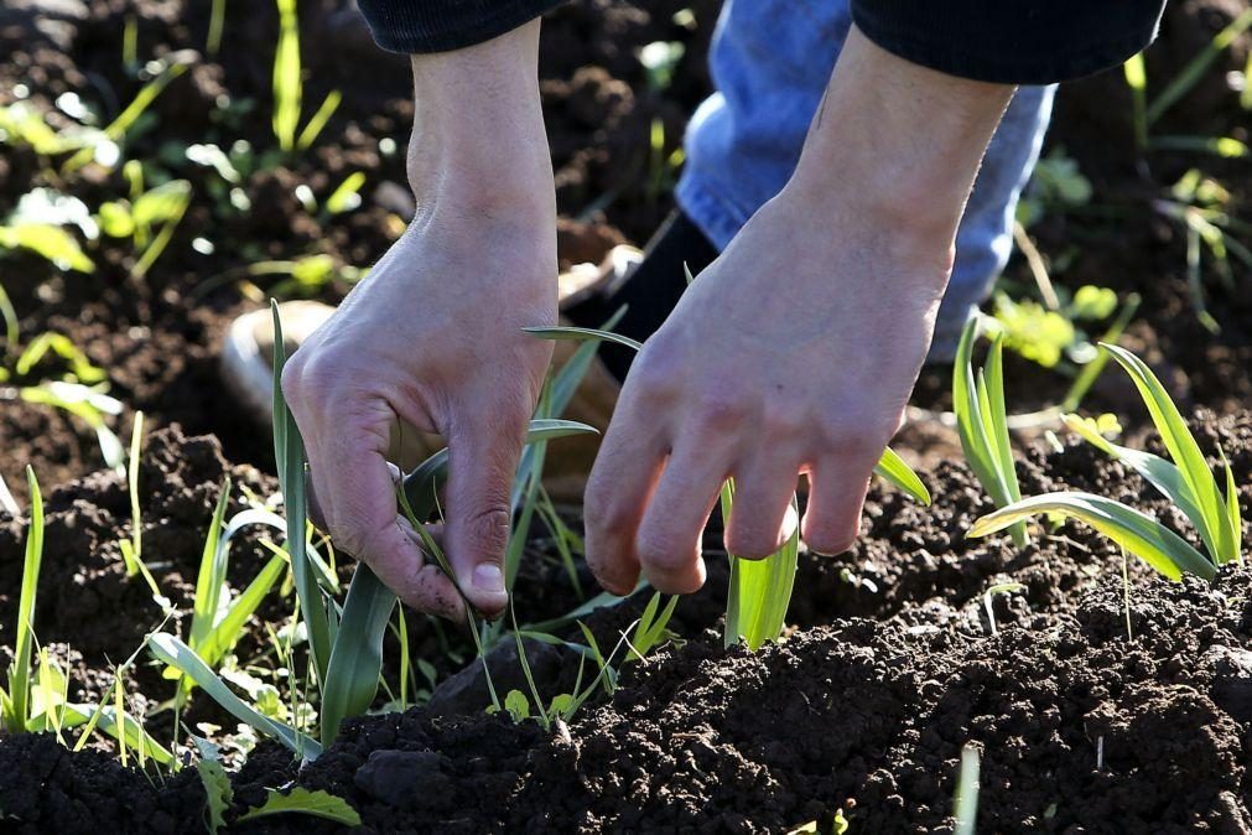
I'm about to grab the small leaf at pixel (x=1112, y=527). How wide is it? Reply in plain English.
About 0.6 inches across.
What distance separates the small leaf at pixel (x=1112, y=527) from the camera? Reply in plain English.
Somewhere near 37.4 inches.
